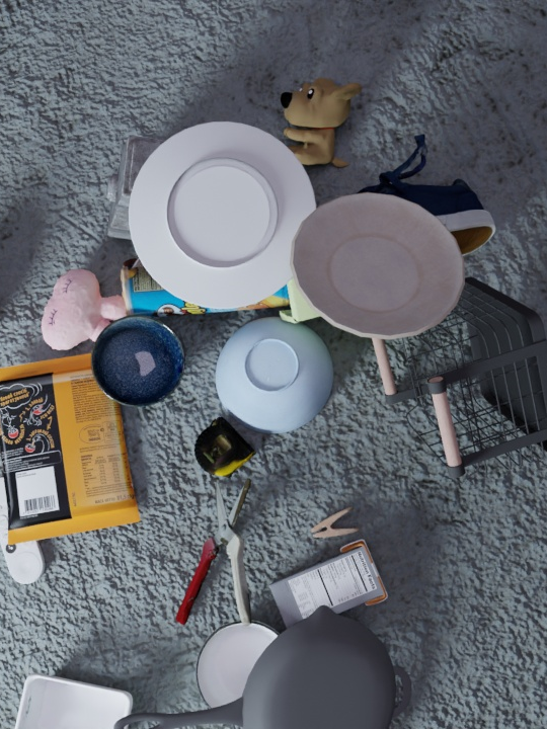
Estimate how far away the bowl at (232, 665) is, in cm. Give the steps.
Endpoints: (258, 622), (208, 707)
True size ≈ 11.5 cm
Size in the image = √((258 - 208)² + (707 - 622)²) = 99 px
Focal length ≈ 930 px
Depth = focal length · true size / size in the image = 930 · 11.5 / 99 = 108.0 cm
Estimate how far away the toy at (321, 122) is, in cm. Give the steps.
Endpoints: (320, 78), (320, 165)
True size ≈ 11.1 cm
Size in the image = 165 - 78 = 87 px
Depth = focal length · true size / size in the image = 930 · 11.1 / 87 = 118.7 cm
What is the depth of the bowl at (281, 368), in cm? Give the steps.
Endpoints: (214, 375), (333, 375)
True size ≈ 14.6 cm
Size in the image = 333 - 214 = 119 px
Depth = focal length · true size / size in the image = 930 · 14.6 / 119 = 114.1 cm
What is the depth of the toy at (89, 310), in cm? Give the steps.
Endpoints: (52, 349), (120, 295)
True size ≈ 11.0 cm
Size in the image = √((120 - 52)² + (349 - 295)²) = 87 px
Depth = focal length · true size / size in the image = 930 · 11.0 / 87 = 117.6 cm
